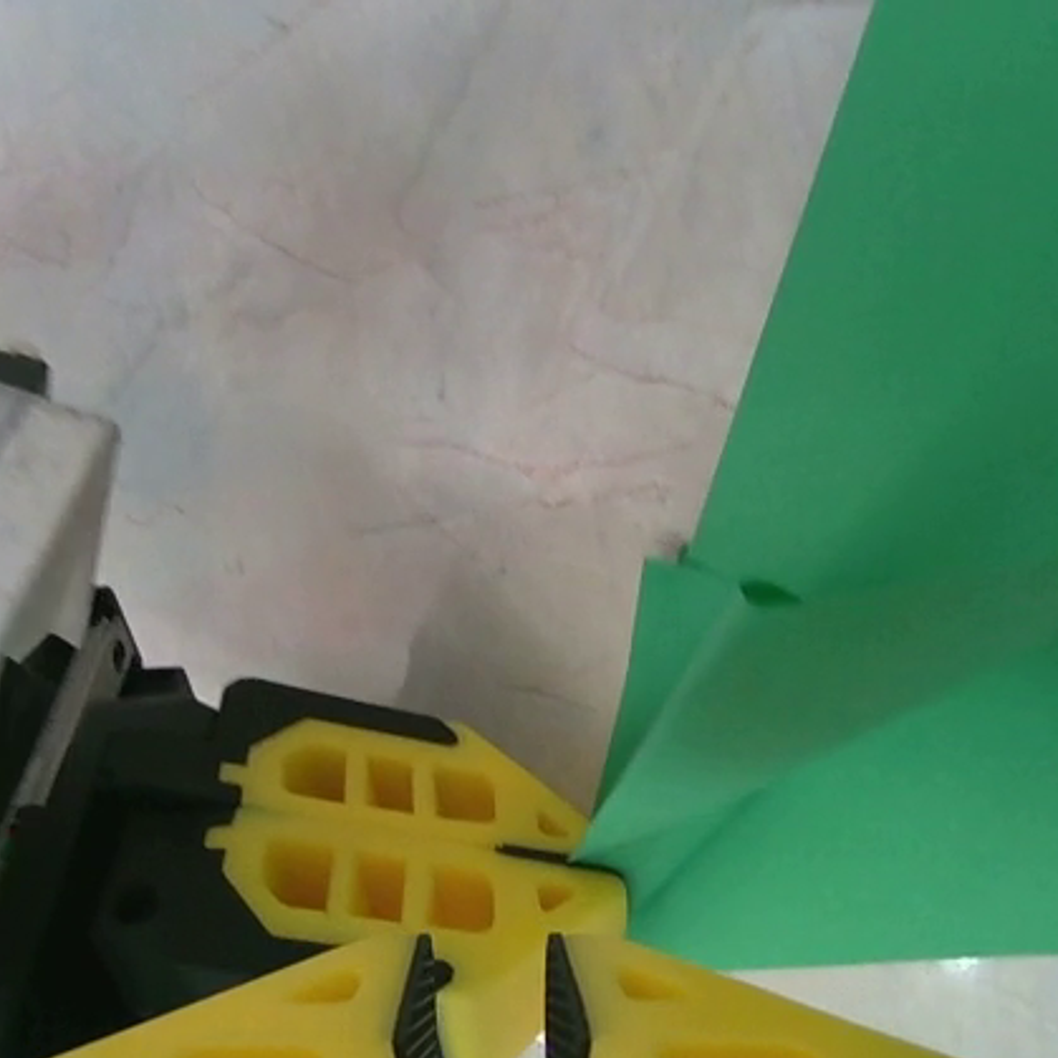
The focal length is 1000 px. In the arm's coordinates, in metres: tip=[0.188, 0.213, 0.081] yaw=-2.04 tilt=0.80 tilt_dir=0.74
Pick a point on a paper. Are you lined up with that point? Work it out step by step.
Paper: pixel (1008, 455)
Going straight down, the gripper lands at: (815, 786)
Offset right in the image ≈ 0.020 m
Offset up in the image ≈ 0.046 m
Image right, in the arm's axes = (cos(yaw), sin(yaw)) = (cos(-2.04), sin(-2.04)) = (-0.452, -0.892)
Image up, in the arm's axes = (-sin(yaw), cos(yaw)) = (0.892, -0.452)
Move = offset right × image right + offset up × image up = 0.020 × (-0.452, -0.892) + 0.046 × (0.892, -0.452) = (0.032, -0.039) m
Target = tip + move = (0.188, 0.213) + (0.032, -0.039) = (0.220, 0.174) m
Length of the move = √(0.032² + (-0.039)²) = 0.050 m
Lined up (within 0.02 m)? 0.050 ≥ 0.02, so no
